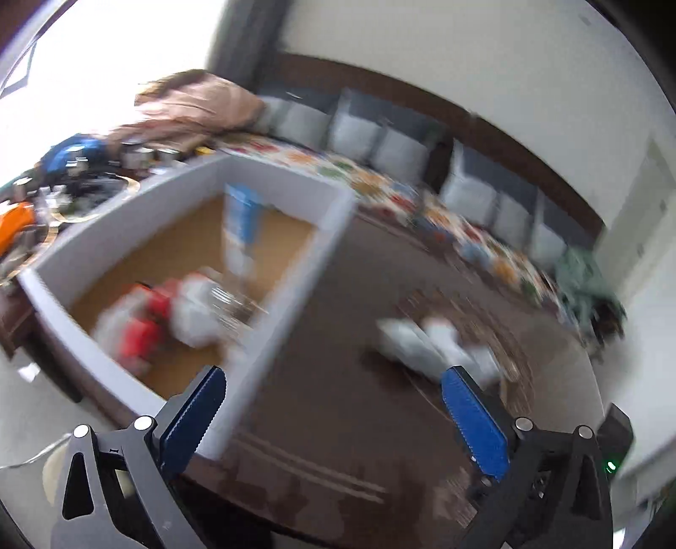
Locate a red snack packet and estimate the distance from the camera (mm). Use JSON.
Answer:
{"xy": [140, 334], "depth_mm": 210}

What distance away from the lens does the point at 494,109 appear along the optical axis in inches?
40.78

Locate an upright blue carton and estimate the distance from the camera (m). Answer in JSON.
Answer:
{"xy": [241, 224], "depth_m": 0.280}

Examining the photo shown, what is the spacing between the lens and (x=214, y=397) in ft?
0.32

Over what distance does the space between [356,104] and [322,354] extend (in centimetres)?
142.1

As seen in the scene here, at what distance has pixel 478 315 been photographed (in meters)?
0.51

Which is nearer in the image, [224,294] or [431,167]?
[224,294]

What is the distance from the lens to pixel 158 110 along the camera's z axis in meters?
0.77

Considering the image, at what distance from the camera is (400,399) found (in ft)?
1.03

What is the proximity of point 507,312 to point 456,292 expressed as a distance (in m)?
0.18

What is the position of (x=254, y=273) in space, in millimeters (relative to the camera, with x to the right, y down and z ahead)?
(-118, -32, 394)

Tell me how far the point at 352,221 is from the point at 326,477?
0.54 m

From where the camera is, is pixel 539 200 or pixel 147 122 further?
pixel 539 200

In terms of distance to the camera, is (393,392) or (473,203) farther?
(473,203)

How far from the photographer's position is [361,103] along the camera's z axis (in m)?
1.17

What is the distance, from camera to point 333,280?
44.1cm

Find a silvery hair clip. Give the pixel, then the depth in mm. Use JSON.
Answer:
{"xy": [233, 302], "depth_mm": 293}

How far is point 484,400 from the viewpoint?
77 millimetres

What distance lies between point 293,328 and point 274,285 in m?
0.08

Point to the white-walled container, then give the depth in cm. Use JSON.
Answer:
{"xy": [296, 296], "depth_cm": 24.7}

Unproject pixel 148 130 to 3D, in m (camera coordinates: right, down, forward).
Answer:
(-0.738, -0.661, 0.703)
